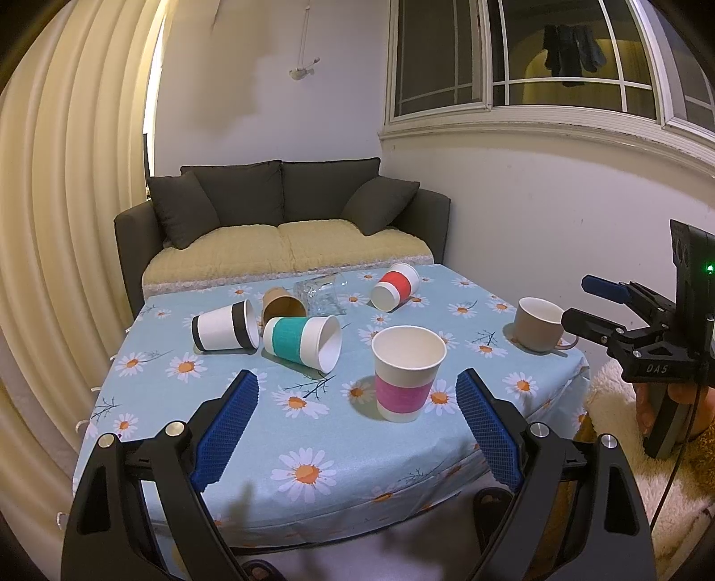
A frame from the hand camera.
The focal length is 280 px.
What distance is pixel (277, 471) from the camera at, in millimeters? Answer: 217 millimeters
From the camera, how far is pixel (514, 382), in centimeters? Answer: 34.0 centimeters
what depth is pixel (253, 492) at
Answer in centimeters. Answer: 19.3 centimeters
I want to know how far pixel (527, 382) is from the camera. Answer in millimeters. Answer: 335 millimeters
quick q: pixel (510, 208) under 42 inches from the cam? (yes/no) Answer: Yes
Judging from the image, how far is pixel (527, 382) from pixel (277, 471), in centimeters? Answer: 34.6 centimeters
